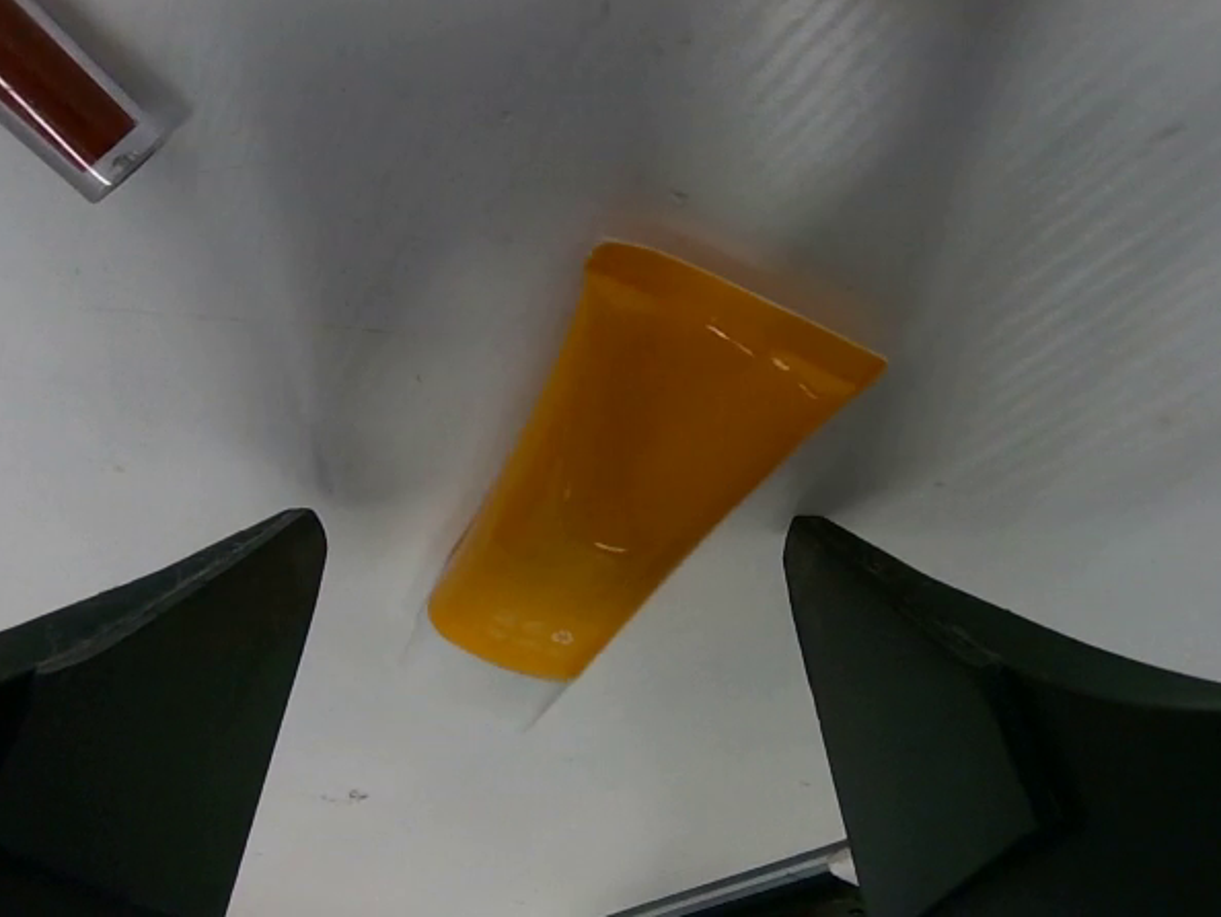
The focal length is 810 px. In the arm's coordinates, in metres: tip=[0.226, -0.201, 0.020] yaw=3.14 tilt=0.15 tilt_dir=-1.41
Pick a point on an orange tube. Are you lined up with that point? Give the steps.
Orange tube: pixel (685, 387)
Spot straight below the gripper: (554, 527)
Offset right in the picture ≈ 0.021 m
Offset up in the picture ≈ 0.040 m
Picture right, in the arm's axes = (cos(yaw), sin(yaw)) = (cos(3.14), sin(3.14)) = (-1.000, 0.002)
Picture up, in the arm's axes = (-sin(yaw), cos(yaw)) = (-0.002, -1.000)
Move = offset right × picture right + offset up × picture up = 0.021 × (-1.000, 0.002) + 0.040 × (-0.002, -1.000) = (-0.021, -0.040) m
New position = tip + move = (0.226, -0.201) + (-0.021, -0.040) = (0.205, -0.241) m
Distance to move = √((-0.021)² + (-0.040)²) = 0.045 m
Lined up (within 0.02 m)? 0.045 ≥ 0.02, so no
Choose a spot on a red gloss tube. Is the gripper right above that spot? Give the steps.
Red gloss tube: pixel (1, 48)
Spot straight below the gripper: (554, 527)
Offset right in the picture ≈ -0.060 m
Offset up in the picture ≈ 0.085 m
Picture right, in the arm's axes = (cos(yaw), sin(yaw)) = (cos(3.14), sin(3.14)) = (-1.000, 0.002)
Picture up, in the arm's axes = (-sin(yaw), cos(yaw)) = (-0.002, -1.000)
Move = offset right × picture right + offset up × picture up = -0.060 × (-1.000, 0.002) + 0.085 × (-0.002, -1.000) = (0.060, -0.085) m
New position = tip + move = (0.226, -0.201) + (0.060, -0.085) = (0.286, -0.286) m
Distance to move = √(0.060² + (-0.085)²) = 0.104 m
Lined up (within 0.02 m)? 0.104 ≥ 0.02, so no
